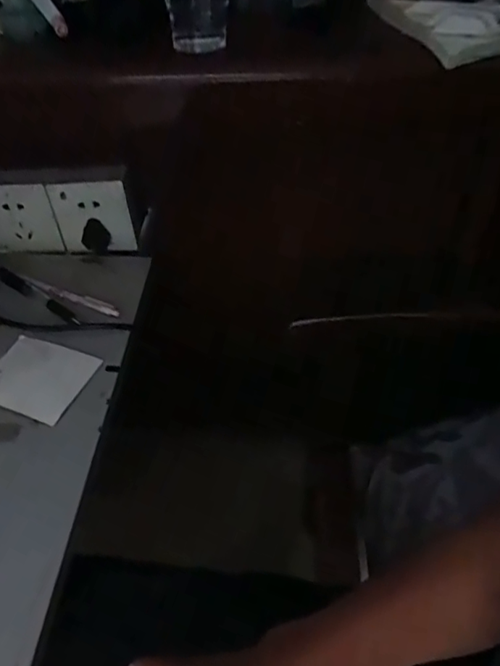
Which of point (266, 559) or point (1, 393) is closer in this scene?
point (1, 393)

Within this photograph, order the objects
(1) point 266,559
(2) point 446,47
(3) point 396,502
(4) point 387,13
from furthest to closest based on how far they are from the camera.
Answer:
(1) point 266,559, (3) point 396,502, (4) point 387,13, (2) point 446,47

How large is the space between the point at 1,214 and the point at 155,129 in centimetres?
21.6

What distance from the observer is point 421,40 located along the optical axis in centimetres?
47.4

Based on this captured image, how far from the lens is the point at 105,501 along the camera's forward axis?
0.78 meters

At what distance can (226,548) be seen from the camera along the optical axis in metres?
0.77

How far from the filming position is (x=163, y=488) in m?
0.79

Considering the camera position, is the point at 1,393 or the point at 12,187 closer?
the point at 1,393

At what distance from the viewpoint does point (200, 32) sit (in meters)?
0.48

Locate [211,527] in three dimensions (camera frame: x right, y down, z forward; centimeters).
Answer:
(-5.4, 27.9, 77.8)

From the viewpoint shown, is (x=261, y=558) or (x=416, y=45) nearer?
(x=416, y=45)

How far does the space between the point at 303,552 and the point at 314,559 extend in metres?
0.02

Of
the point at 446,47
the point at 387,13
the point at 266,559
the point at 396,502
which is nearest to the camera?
the point at 446,47

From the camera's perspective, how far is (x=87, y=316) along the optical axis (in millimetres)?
563

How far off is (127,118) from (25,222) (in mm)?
179

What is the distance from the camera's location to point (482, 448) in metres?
0.53

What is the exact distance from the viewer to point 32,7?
483mm

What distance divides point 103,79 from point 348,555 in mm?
653

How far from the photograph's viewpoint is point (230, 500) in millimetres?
783

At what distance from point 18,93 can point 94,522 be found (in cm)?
55.1

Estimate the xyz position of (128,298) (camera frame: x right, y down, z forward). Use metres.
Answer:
(-0.127, -0.035, 0.579)

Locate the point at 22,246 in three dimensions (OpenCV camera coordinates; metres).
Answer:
(-0.273, -0.104, 0.663)

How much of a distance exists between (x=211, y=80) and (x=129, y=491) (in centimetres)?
55.7
